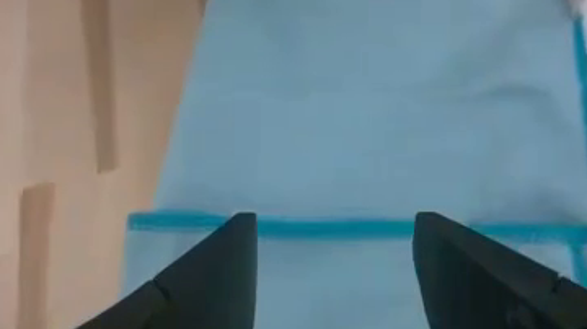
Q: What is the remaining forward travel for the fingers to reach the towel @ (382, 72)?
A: 12.5 centimeters ahead.
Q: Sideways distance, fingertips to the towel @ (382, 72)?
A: Looks like 3.0 centimeters right.
